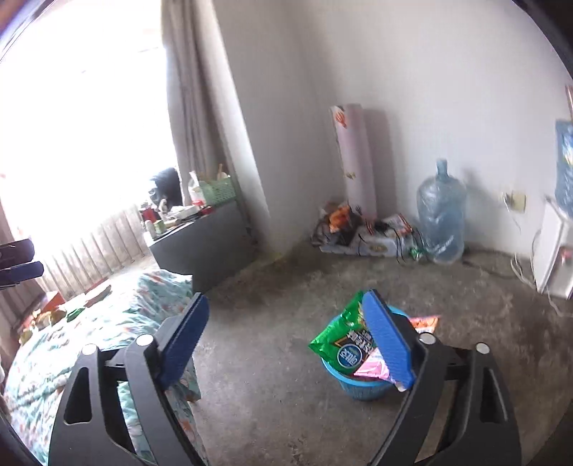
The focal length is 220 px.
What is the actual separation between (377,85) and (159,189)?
5.194 feet

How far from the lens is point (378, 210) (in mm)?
1369

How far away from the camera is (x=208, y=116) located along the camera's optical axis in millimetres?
1242

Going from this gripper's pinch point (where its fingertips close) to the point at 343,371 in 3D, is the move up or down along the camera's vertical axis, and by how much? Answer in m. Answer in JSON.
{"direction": "down", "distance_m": 0.272}

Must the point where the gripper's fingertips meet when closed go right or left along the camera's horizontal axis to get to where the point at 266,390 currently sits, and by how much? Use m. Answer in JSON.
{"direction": "left", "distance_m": 0.061}

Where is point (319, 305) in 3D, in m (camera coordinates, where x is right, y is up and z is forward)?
(0.154, -0.303, 0.925)

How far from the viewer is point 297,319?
881 millimetres

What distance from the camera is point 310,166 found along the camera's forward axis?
1398mm

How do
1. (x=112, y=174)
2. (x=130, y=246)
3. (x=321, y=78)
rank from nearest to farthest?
(x=321, y=78) → (x=112, y=174) → (x=130, y=246)

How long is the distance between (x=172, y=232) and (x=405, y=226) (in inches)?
49.75

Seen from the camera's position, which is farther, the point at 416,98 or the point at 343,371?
the point at 416,98

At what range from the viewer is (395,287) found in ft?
2.884

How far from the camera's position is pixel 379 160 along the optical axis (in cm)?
120.4

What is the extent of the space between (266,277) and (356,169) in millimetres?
788

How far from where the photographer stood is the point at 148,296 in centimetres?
45.1

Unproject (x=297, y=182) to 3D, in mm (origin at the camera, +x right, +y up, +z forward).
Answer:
(84, 340, 1357)

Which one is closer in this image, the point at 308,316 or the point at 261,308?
the point at 308,316

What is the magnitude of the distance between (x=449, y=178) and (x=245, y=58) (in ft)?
4.129

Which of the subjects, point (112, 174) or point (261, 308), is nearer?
point (261, 308)

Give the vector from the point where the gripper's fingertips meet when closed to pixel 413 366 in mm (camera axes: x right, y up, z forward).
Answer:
(50, -14, -65)

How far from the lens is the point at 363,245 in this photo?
1130 millimetres

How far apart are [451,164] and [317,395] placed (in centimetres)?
120.0

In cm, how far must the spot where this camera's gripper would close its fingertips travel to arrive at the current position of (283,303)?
91.1

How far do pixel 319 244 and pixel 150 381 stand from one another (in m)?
1.138

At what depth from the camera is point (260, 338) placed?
2.739ft

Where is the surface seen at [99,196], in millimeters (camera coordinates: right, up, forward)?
(-1922, 413, 1666)

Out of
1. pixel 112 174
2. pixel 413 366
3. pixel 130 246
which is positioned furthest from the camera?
pixel 130 246
